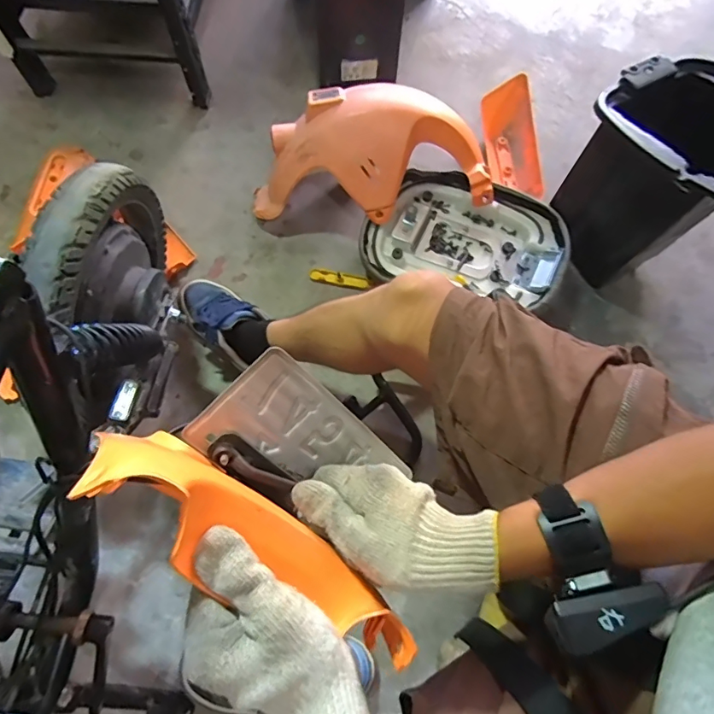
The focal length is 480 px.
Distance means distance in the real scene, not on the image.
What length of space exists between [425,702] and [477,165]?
0.768 meters

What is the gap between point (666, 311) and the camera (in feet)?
2.936

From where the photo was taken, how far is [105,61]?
1.070 m

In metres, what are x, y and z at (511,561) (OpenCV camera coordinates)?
(0.097, 0.128, 0.298)

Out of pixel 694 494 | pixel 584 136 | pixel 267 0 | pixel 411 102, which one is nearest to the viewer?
pixel 694 494

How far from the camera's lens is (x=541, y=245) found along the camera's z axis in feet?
2.695

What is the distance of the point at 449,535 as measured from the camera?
1.020 ft

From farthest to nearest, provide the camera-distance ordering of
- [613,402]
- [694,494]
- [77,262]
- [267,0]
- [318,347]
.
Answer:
1. [267,0]
2. [318,347]
3. [77,262]
4. [613,402]
5. [694,494]

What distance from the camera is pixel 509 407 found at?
16.22 inches

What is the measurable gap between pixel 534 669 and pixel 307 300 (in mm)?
652

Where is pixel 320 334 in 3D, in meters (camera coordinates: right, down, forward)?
(-0.047, -0.029, 0.615)

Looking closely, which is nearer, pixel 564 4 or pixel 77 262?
pixel 77 262

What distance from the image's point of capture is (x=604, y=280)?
87.5 centimetres

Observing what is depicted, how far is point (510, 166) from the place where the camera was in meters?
0.964

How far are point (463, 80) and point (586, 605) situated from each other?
1.113 meters

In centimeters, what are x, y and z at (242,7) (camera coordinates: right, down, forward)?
(-26.4, -80.4, 109.3)

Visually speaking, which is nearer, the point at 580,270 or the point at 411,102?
the point at 411,102

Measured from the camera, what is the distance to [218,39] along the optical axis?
1.097 meters

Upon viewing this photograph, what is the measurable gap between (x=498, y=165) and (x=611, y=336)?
0.410 m

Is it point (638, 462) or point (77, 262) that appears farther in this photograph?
point (77, 262)

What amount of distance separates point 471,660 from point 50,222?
0.613 m

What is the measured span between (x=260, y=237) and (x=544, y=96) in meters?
0.723

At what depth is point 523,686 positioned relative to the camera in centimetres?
37.2
